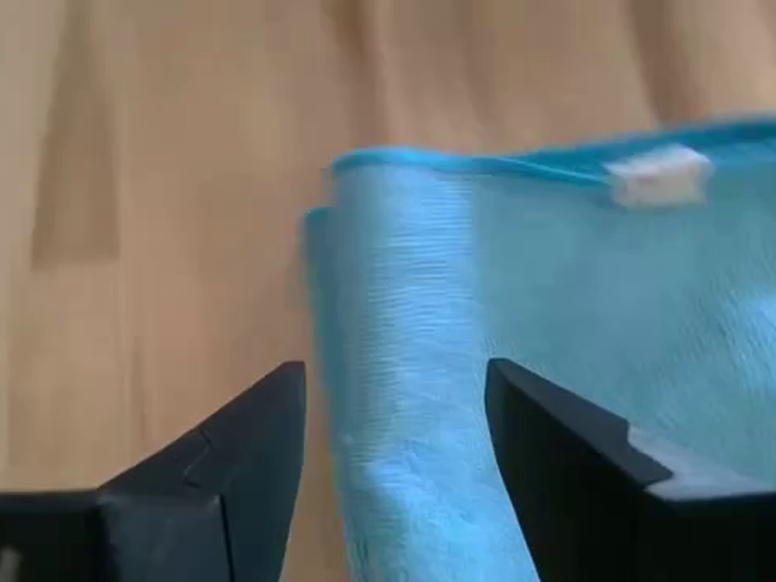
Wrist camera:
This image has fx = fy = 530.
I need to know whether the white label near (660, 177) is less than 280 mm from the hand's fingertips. Yes.
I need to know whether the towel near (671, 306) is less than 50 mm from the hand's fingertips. No.
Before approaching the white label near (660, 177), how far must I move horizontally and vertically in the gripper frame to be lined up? 91 mm to the right, then 32 mm up.
